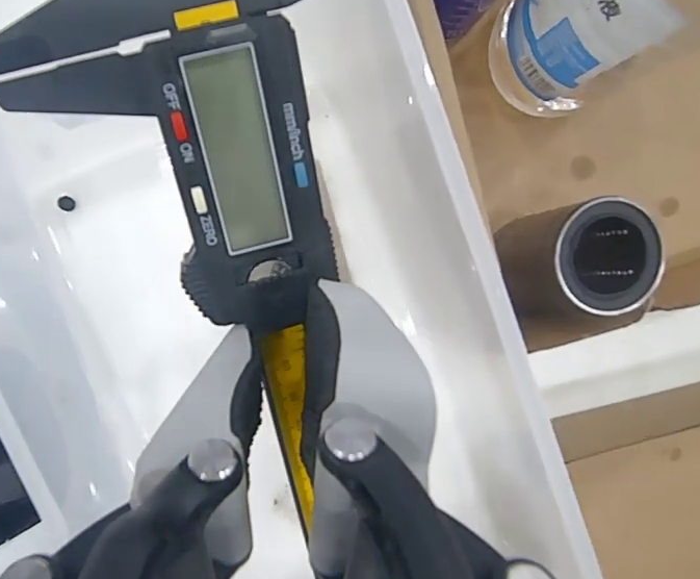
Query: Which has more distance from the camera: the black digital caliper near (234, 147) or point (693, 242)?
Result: point (693, 242)
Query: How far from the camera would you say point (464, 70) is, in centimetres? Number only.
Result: 28.7
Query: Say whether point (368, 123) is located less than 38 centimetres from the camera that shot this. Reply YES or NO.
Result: YES
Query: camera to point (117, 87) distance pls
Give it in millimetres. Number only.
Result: 110
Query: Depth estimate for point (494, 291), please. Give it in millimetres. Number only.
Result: 207
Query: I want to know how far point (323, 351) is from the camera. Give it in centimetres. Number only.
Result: 10.6
